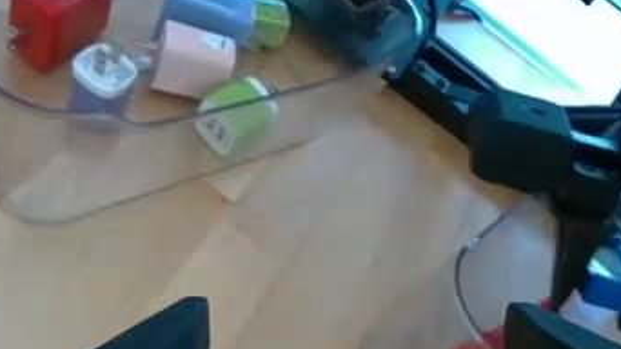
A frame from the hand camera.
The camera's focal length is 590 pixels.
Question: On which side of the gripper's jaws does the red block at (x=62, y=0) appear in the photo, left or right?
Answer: Left

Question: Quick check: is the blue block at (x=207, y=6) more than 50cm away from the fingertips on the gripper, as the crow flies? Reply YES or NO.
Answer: NO

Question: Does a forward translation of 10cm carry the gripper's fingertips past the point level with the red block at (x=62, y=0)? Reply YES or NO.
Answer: NO

